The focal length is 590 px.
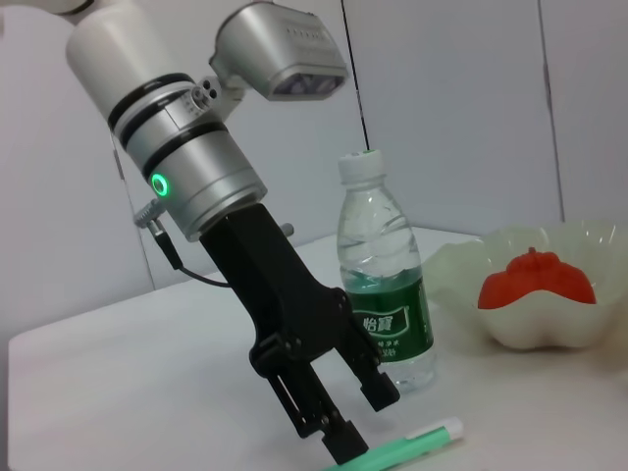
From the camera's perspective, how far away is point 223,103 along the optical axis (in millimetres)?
339

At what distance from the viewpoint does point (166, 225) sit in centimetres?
89.7

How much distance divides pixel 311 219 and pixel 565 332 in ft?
1.98

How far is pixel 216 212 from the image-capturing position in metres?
0.33

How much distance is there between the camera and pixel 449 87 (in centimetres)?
78.3

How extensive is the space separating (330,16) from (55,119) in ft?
1.44

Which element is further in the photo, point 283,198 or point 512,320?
point 283,198

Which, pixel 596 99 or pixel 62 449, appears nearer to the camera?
pixel 62 449

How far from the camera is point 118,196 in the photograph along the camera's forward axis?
0.86 metres

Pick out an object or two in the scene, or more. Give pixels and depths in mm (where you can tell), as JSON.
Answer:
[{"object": "green label", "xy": [383, 295], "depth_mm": 418}, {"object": "round red-orange fruit", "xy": [539, 280], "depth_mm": 454}, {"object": "pale-green ruffled glass bowl", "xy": [461, 270]}]

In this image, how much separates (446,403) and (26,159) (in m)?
0.65

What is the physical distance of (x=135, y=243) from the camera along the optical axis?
2.890 ft

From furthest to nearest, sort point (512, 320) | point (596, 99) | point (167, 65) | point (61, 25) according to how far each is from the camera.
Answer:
1. point (61, 25)
2. point (596, 99)
3. point (512, 320)
4. point (167, 65)

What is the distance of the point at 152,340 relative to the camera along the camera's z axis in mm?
675

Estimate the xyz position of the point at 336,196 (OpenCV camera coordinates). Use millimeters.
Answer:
(26, -68, 1004)

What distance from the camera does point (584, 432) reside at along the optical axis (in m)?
0.35

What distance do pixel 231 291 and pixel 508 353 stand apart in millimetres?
434

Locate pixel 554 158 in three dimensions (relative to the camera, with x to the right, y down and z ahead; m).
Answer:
(0.260, -0.087, 0.664)
